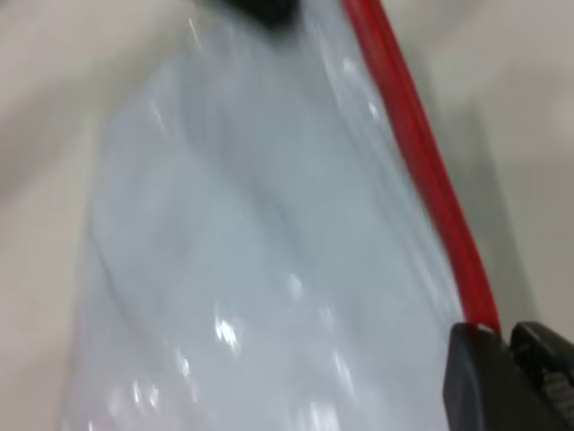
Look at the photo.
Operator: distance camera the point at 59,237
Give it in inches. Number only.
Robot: 12.2
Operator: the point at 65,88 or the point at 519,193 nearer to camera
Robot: point at 519,193
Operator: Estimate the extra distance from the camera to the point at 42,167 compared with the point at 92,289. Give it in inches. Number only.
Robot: 3.2
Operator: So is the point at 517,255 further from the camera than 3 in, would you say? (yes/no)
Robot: Yes
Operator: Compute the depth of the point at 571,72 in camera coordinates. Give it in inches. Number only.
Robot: 7.8
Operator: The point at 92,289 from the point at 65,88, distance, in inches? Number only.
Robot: 6.6
